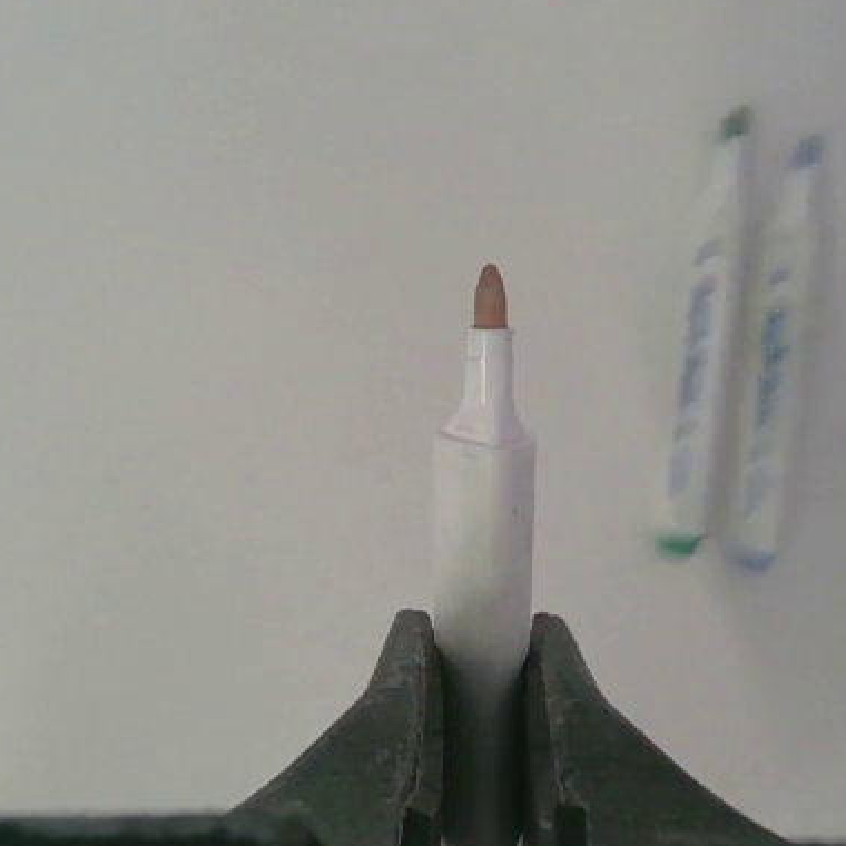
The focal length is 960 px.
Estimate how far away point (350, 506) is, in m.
0.241
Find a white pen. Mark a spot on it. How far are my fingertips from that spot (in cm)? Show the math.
Where the fingertips would meet: at (491, 632), depth ≈ 14.9 cm
White pen: at (484, 444), depth ≈ 11.5 cm
Ahead = object depth - fingertip depth = 11.5 - 14.9 = -3.4 cm
Right of the fingertips ≈ -0.1 cm
Down from the fingertips ≈ -2.6 cm
Distance = sqrt(ahead^2 + right^2 + down^2) = sqrt((-3.4)^2 + (-0.1)^2 + (-2.6)^2) = 4.3 cm
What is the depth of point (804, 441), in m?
0.264
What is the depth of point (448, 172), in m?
0.225
